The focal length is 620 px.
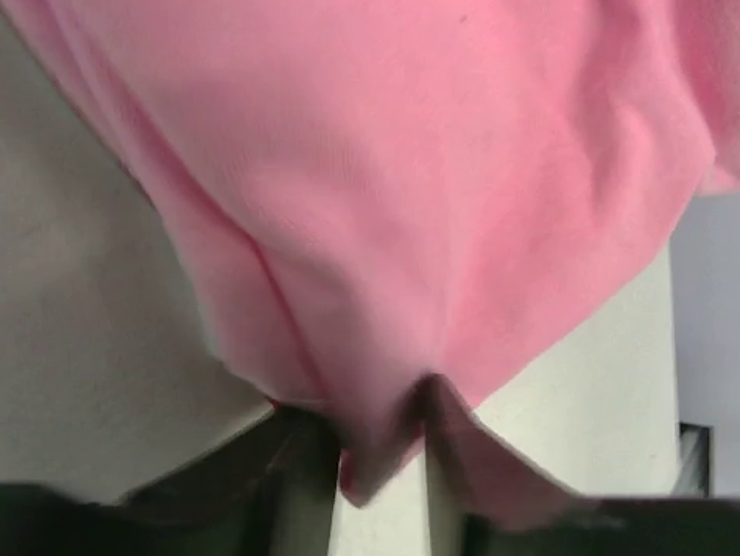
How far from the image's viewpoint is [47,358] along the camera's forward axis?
12.2cm

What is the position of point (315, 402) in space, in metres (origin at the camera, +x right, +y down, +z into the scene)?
(-0.010, 0.024, 0.117)

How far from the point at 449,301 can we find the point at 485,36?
71 millimetres

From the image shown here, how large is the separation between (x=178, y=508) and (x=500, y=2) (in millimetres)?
152

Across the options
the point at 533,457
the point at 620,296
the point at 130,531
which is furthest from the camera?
the point at 620,296

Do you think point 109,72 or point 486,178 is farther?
point 486,178

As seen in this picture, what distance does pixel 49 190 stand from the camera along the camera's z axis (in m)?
0.12

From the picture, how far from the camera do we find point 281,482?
0.262 ft

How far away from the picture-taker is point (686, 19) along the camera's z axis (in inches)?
7.30

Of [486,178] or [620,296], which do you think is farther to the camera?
[620,296]

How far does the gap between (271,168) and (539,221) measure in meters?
0.09

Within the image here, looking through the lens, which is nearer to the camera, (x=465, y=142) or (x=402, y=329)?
(x=402, y=329)

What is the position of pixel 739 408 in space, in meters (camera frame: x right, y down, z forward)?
(0.318, 0.112, 0.503)

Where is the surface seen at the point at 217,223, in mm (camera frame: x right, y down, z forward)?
(-28, -10, 117)

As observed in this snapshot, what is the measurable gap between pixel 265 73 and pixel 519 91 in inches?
3.43

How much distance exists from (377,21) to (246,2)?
32 mm

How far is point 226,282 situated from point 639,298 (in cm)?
32.2

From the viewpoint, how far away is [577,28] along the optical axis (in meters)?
0.18

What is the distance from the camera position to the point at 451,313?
0.512 ft

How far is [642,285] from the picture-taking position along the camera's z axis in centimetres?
37.8

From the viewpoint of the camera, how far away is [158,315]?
13.9 centimetres

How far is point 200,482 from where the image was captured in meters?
0.08

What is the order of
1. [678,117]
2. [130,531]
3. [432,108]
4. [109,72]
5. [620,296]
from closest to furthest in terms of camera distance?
[130,531], [109,72], [432,108], [678,117], [620,296]
